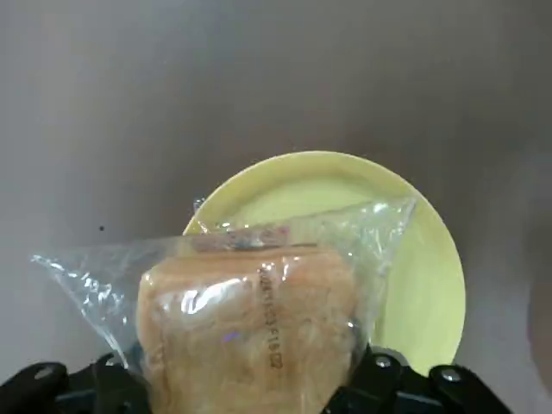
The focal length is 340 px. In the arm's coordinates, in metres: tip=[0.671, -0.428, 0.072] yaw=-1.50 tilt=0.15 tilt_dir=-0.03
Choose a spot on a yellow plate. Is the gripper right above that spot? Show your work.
Yellow plate: at (413, 284)
Where the gripper would land: (259, 320)
Offset right in the image ≈ 0.098 m
Offset up in the image ≈ 0.003 m
Image right, in the arm's axes = (cos(yaw), sin(yaw)) = (cos(-1.50), sin(-1.50)) = (0.071, -0.997)
Image up, in the arm's axes = (-sin(yaw), cos(yaw)) = (0.997, 0.071)
Move = offset right × image right + offset up × image up = 0.098 × (0.071, -0.997) + 0.003 × (0.997, 0.071) = (0.010, -0.097) m
Goal = tip + move = (0.671, -0.428) + (0.010, -0.097) = (0.681, -0.525) m
Length of the move = √(0.010² + (-0.097)²) = 0.098 m
Lined up (within 0.02 m)? 0.098 ≥ 0.02, so no
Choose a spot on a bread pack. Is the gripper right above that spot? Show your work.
Bread pack: at (249, 316)
Where the gripper would land: (259, 320)
Offset right in the image ≈ -0.001 m
Offset up in the image ≈ 0.014 m
Image right, in the arm's axes = (cos(yaw), sin(yaw)) = (cos(-1.50), sin(-1.50)) = (0.071, -0.997)
Image up, in the arm's axes = (-sin(yaw), cos(yaw)) = (0.997, 0.071)
Move = offset right × image right + offset up × image up = -0.001 × (0.071, -0.997) + 0.014 × (0.997, 0.071) = (0.014, 0.002) m
Goal = tip + move = (0.671, -0.428) + (0.014, 0.002) = (0.685, -0.426) m
Length of the move = √(0.014² + 0.002²) = 0.014 m
Lined up (within 0.02 m)? 0.014 < 0.02, so yes
